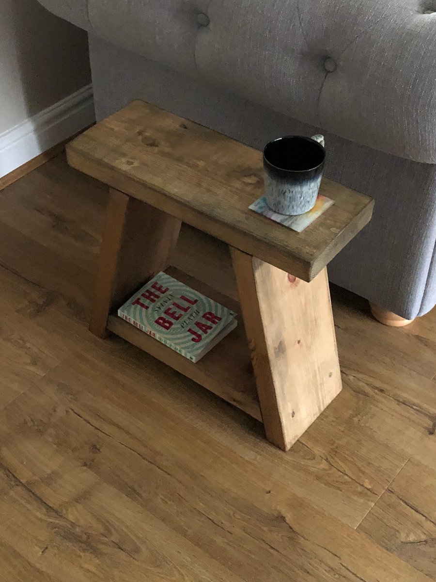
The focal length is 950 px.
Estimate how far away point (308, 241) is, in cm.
128.6
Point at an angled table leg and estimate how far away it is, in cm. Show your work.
Position in the image: (288, 346)
Endpoints: (272, 266), (303, 431)
Size in the image = sqrt((303 - 272)^2 + (431 - 266)^2) = 168 px
Actual size: about 26.1 cm
Depth = focal length * actual size / size in the image = 950 * 26.1 / 168 = 147.6 cm
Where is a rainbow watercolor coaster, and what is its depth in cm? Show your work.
Position in the image: (293, 220)
Endpoints: (250, 209), (334, 203)
Size in the image = sqrt((334 - 250)^2 + (209 - 203)^2) = 84 px
Actual size: about 11.6 cm
Depth = focal length * actual size / size in the image = 950 * 11.6 / 84 = 131.2 cm
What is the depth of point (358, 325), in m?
1.723
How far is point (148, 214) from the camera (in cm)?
155.6
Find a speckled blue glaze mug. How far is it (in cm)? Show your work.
Position in the image: (293, 172)
Endpoints: (285, 213), (300, 136)
Size in the image = sqrt((300 - 285)^2 + (213 - 136)^2) = 78 px
Actual size: about 10.8 cm
Depth = focal length * actual size / size in the image = 950 * 10.8 / 78 = 131.5 cm
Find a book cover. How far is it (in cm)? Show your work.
Position in the image: (178, 316)
Endpoints: (130, 299), (227, 332)
Size in the image = sqrt((227 - 130)^2 + (332 - 299)^2) = 102 px
Actual size: about 17.5 cm
Depth = focal length * actual size / size in the image = 950 * 17.5 / 102 = 163.0 cm
